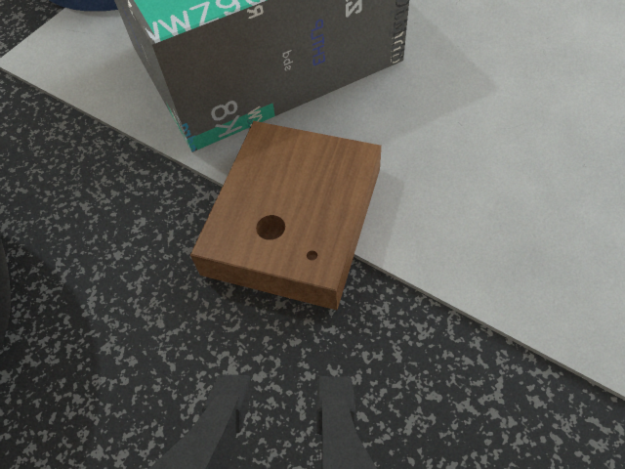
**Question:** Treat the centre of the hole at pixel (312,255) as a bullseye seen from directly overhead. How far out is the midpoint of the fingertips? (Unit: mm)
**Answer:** 61

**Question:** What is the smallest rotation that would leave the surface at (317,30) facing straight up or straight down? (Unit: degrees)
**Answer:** 90

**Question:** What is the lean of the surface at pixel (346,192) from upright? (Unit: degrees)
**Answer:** 90

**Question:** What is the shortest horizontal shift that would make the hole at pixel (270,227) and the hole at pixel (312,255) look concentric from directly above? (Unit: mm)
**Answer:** 22

